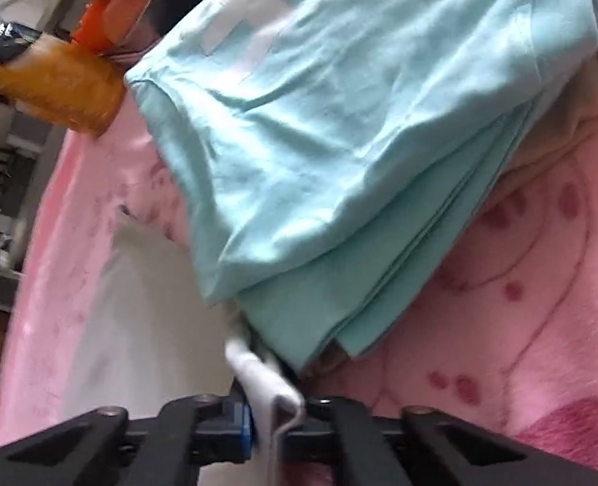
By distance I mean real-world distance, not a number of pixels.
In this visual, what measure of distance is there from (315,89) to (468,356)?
9.1 centimetres

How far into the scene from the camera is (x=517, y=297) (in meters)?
0.107

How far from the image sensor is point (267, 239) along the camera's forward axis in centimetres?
12.8

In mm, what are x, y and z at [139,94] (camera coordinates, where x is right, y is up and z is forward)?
(-84, 81, 216)

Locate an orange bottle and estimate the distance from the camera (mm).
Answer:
(10, 60), 336 mm

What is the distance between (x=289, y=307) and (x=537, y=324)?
7.0 centimetres

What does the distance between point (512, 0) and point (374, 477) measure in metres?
0.104

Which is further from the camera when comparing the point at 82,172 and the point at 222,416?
the point at 82,172

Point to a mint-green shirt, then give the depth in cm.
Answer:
[377, 102], 11.7 cm

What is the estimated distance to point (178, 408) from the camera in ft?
0.295

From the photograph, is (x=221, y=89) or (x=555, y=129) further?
(x=221, y=89)

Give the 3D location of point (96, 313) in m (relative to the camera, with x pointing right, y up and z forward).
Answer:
(-0.149, -0.051, 0.299)

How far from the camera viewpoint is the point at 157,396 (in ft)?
0.689

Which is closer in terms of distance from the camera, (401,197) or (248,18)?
(401,197)

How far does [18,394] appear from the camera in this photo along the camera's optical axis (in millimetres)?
458

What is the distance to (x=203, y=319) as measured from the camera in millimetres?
202

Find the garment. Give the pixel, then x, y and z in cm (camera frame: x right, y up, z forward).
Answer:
(266, 392), at (-0.8, -3.7, 10.5)

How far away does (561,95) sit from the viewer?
101mm

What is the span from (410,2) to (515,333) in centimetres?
9.8

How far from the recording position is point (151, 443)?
2.79 inches
